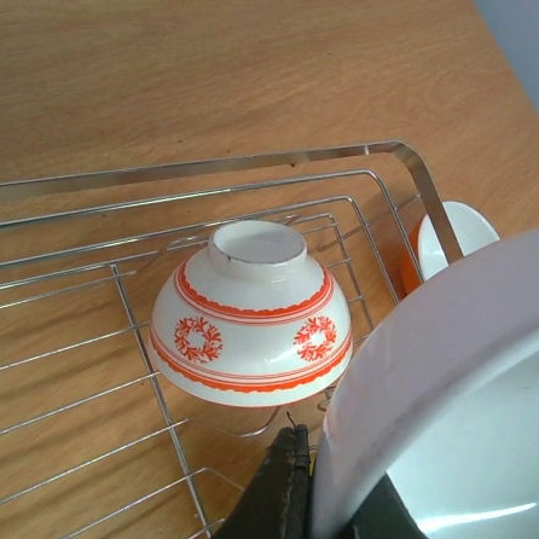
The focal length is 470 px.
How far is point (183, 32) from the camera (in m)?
0.38
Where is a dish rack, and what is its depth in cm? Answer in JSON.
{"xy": [62, 477], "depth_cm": 25.6}
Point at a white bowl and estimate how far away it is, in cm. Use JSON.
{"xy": [250, 331], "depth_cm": 21.7}
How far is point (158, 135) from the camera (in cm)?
34.1
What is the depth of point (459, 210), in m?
0.42
